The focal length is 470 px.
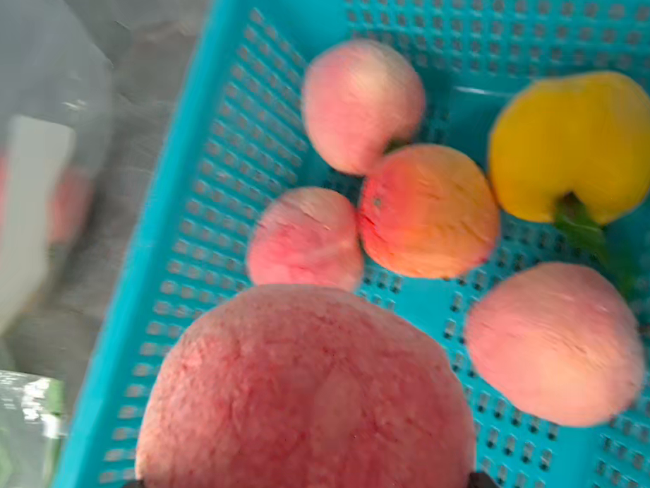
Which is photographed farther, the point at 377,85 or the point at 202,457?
the point at 377,85

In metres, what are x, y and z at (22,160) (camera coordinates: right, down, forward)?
(-0.170, -0.043, 0.258)

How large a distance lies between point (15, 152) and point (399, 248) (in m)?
0.216

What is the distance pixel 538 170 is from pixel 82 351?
0.347 m

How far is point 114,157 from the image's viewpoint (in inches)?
15.75

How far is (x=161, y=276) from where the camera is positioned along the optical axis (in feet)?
0.801

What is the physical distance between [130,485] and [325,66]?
0.773ft

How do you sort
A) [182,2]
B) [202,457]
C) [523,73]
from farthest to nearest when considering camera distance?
[182,2], [523,73], [202,457]

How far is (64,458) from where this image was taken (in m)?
0.231

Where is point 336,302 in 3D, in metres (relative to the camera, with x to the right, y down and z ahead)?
(0.002, 0.011, 0.095)

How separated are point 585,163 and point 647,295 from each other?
7.3 centimetres

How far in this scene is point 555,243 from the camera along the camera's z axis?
27.4cm

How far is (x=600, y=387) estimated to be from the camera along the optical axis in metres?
0.203

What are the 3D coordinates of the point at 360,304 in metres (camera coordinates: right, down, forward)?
(0.007, 0.011, 0.097)

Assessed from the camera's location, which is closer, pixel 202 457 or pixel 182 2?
pixel 202 457

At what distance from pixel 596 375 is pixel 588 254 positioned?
0.266 feet

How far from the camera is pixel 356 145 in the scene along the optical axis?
274mm

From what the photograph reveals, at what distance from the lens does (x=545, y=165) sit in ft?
0.754

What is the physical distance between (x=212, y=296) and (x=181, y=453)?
19.9cm

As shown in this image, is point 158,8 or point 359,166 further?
point 158,8

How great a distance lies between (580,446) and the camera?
0.251 metres

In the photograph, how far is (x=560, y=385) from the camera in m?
0.209

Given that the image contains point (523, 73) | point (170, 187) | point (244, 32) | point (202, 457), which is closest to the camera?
point (202, 457)
